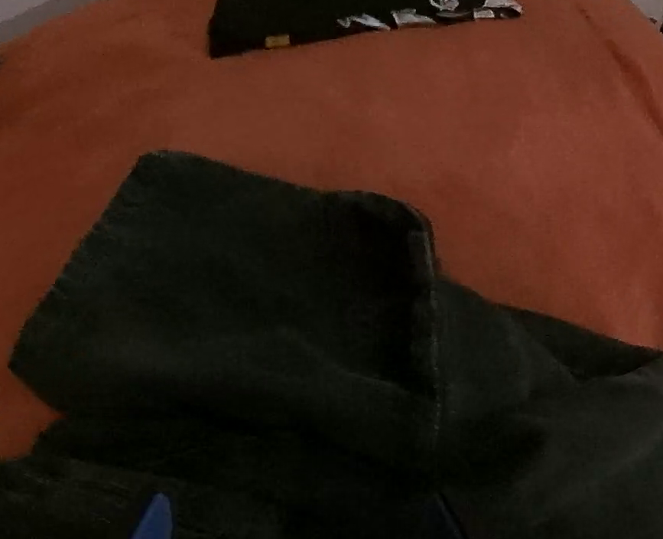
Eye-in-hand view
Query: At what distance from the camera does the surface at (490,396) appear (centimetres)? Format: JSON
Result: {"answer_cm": 19.1}
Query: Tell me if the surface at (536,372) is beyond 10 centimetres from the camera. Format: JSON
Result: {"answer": true}
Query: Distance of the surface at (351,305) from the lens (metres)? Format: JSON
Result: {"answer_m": 0.260}
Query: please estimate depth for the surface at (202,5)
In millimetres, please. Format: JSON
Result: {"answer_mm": 547}
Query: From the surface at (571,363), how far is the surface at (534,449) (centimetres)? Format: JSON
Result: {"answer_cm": 7.7}
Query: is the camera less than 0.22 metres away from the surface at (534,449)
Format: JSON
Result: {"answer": true}
